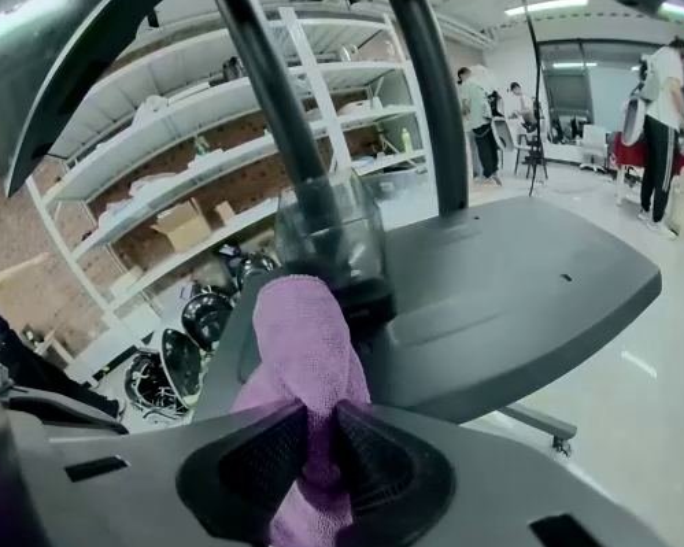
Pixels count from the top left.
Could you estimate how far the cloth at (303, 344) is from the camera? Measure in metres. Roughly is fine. 0.10 m
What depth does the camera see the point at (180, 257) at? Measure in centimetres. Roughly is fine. 110 cm
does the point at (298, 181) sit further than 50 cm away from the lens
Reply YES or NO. NO
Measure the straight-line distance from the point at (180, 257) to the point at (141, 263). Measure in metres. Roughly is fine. 0.86 m
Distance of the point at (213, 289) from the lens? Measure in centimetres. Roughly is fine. 117 cm
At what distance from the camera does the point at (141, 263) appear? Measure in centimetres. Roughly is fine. 142 cm
